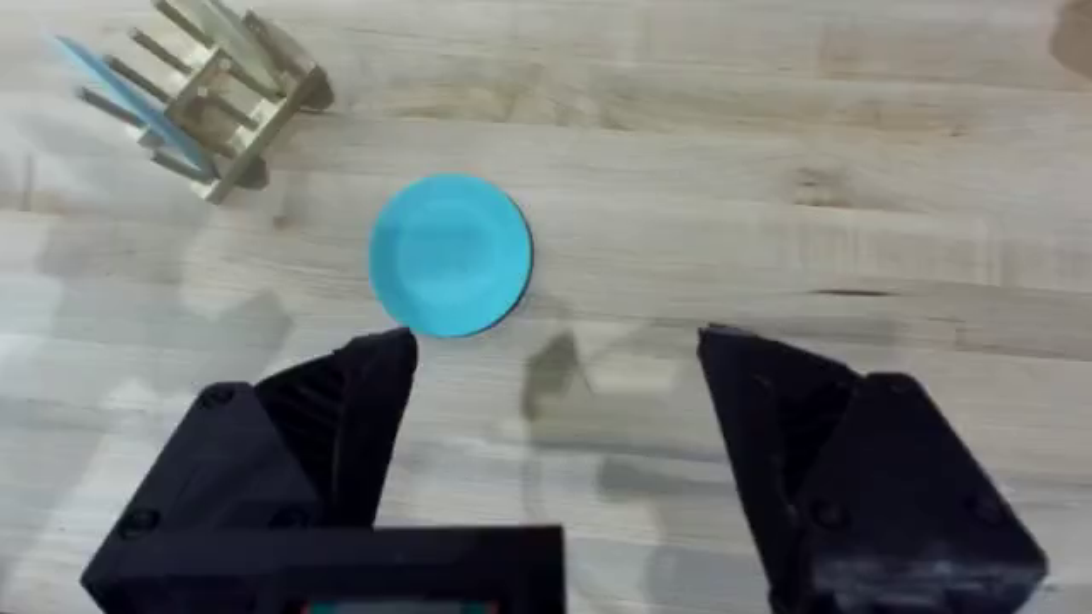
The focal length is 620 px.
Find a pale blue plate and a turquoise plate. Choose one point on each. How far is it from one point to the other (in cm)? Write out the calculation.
Pale blue plate: at (115, 86), depth ~ 34.4 cm
Turquoise plate: at (453, 254), depth ~ 43.6 cm
Offset in the image plane ~ 19.2 cm
Depth offset = 43.6 - 34.4 = 9.2 cm
Total distance = sqrt(offset in the image plane**2 + depth offset**2) = sqrt(19.2**2 + 9.2**2) = 21.3 cm
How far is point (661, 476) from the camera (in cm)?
41.6
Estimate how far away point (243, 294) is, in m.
0.449
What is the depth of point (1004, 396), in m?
0.405
